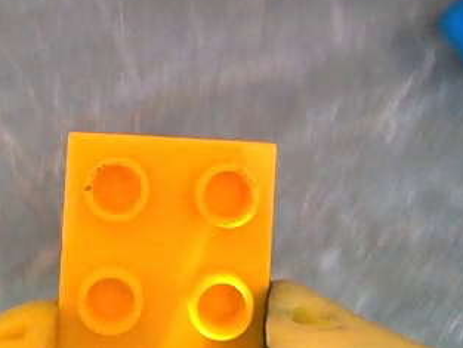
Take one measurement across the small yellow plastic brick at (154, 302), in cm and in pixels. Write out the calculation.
Physical span ~ 3.0 cm
Endpoints: (60, 297), (263, 308)
Span in the image = sqrt((263 - 60)**2 + (308 - 297)**2) = 203 px
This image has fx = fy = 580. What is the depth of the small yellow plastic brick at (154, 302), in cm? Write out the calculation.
Distance = focal length * physical span / span in the image = 580 * 3.0 / 203 = 8.6 cm
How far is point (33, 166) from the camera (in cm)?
14.7
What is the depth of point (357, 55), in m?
0.15
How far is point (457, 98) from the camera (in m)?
0.16
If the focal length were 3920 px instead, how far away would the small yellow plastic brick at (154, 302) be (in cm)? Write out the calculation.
Distance = focal length * physical span / span in the image = 3920 * 3.0 / 203 = 57.9 cm
